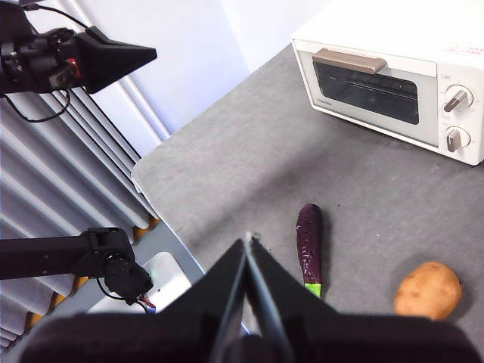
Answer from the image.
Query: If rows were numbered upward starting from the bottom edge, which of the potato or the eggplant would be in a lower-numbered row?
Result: the potato
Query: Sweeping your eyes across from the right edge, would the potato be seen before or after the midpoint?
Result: before
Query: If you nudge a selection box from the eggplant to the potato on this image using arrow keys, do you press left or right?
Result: right
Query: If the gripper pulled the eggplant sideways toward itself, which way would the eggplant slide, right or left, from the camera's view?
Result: left
